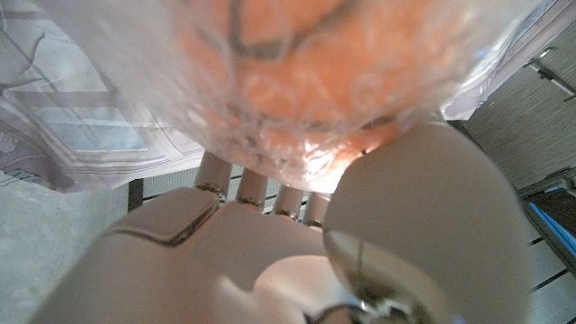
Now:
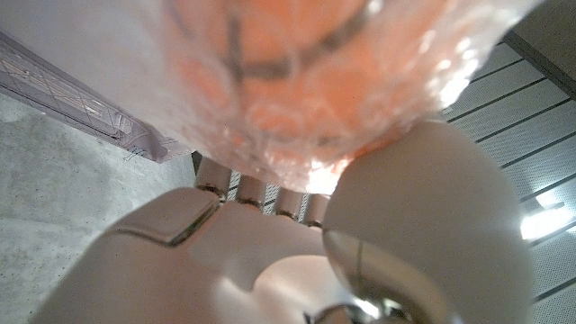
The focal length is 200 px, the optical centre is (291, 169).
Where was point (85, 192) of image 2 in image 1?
out of view
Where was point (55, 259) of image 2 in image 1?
out of view
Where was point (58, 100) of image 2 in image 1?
out of view
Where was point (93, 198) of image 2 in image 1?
out of view
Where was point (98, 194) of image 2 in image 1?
out of view
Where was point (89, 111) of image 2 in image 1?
out of view
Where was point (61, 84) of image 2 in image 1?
out of view
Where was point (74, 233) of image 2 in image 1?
out of view
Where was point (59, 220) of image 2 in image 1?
out of view
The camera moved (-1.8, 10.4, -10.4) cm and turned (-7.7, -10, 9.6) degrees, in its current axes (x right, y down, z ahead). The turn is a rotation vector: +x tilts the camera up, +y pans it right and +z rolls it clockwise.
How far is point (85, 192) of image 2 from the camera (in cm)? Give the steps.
Same point in image 1: out of view, so can't triangulate
Estimated depth ≈ 65.1 cm
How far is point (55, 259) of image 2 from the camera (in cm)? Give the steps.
Same point in image 1: out of view, so can't triangulate
Estimated depth ≈ 51.7 cm
